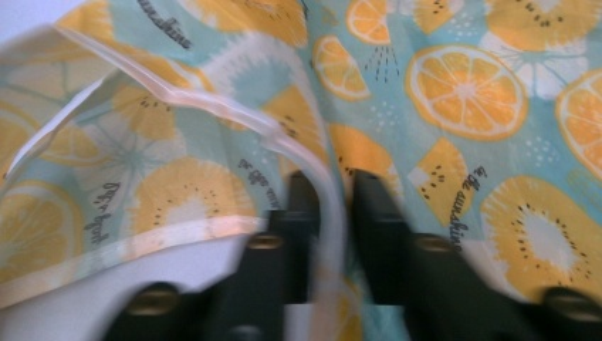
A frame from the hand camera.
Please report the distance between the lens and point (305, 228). 7.3 cm
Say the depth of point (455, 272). 5.7 cm
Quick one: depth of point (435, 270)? 5.6 cm
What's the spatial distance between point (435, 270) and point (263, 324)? 3.2 cm
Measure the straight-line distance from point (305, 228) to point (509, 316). 4.1 cm
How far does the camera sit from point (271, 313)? 5.0 cm
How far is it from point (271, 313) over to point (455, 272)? 3.4 cm
